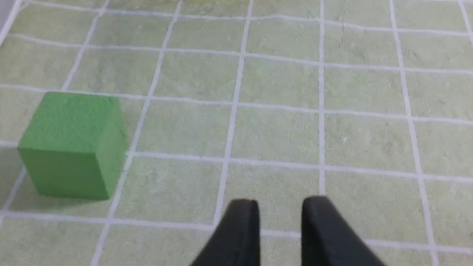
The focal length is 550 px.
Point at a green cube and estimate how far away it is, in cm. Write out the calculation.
Pixel: (72, 146)
Endpoints: (19, 141), (125, 149)
Span in pixels = √((125 − 19)² + (149 − 141)²) = 106 px
True span ≈ 4.8 cm
Depth = focal length × true span ÷ span in pixels = 550 × 4.8 ÷ 106 = 24.9 cm
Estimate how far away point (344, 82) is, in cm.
31.5
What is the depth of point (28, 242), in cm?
23.7
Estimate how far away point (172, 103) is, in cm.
29.9
